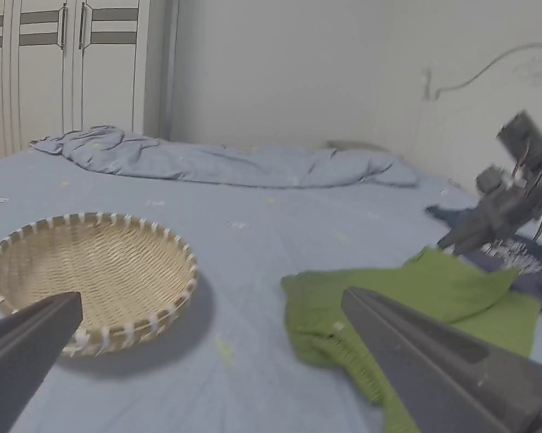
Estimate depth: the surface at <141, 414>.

24.7 cm.

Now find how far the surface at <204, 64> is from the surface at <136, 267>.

161.2 cm.

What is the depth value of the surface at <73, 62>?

103.5 cm.

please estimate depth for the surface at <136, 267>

43.6 cm.

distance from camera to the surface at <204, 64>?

162.8 cm.

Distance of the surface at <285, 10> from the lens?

157.2 cm.

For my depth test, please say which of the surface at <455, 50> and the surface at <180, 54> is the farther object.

The surface at <180, 54>.

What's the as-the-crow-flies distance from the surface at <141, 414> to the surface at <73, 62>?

149.3 cm.

